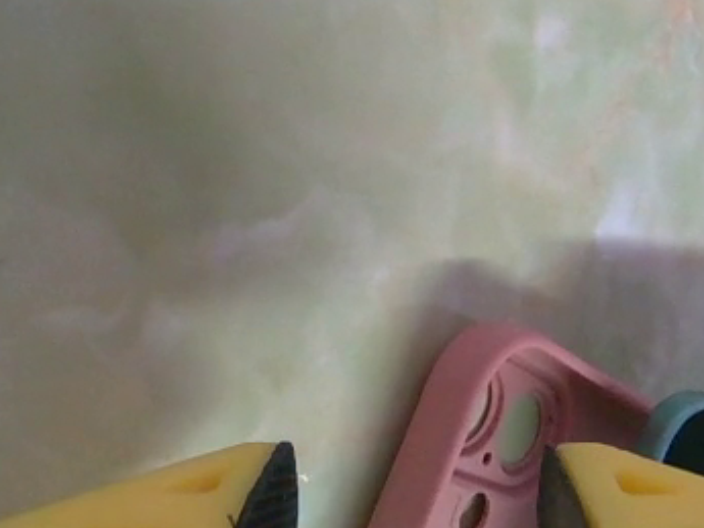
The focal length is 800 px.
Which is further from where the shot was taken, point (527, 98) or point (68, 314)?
point (527, 98)

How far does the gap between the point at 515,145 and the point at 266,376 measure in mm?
62

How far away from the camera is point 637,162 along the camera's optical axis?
0.169 meters

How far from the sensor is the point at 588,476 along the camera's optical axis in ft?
0.264

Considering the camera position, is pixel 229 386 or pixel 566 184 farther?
pixel 566 184

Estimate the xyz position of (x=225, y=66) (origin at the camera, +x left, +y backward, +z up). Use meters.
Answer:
(0.016, -0.102, 0.025)

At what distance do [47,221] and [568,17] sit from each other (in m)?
0.103

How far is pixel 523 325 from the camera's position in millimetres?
149

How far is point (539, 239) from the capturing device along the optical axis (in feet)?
0.489

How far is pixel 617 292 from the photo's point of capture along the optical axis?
0.170 m

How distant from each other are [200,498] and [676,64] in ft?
0.486

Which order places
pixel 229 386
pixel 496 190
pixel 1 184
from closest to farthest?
pixel 1 184
pixel 229 386
pixel 496 190

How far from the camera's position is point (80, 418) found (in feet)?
0.316

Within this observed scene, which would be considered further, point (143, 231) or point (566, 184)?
point (566, 184)

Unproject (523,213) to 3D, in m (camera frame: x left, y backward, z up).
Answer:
(-0.032, -0.145, 0.009)

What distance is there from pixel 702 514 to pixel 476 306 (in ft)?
0.231

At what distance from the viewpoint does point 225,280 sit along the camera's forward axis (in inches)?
4.18

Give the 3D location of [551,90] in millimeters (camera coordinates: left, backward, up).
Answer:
(-38, -147, 33)

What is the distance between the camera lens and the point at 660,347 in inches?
7.27

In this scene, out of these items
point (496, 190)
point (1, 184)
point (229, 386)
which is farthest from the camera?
point (496, 190)

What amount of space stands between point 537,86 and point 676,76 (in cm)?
5.3

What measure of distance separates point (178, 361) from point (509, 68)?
7.6cm

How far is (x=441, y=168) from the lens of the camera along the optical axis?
13.0 cm
